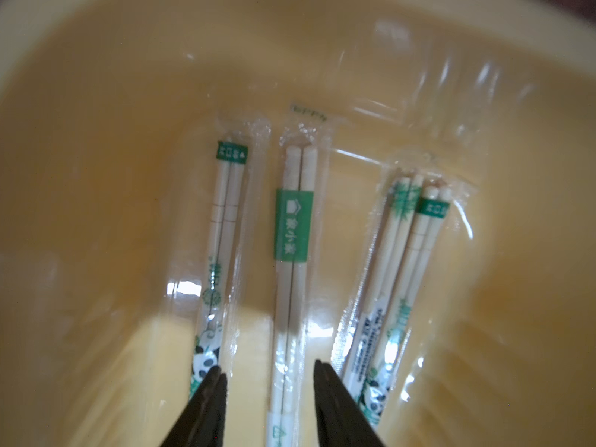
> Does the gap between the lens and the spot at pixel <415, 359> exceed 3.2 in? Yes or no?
Yes.
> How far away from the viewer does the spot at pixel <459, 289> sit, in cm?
12.3 cm.
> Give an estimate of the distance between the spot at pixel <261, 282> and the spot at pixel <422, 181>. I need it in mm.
75 mm.
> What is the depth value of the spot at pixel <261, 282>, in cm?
10.6 cm.
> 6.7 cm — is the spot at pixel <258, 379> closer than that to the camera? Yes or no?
No.
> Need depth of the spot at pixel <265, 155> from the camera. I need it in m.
0.096 m.
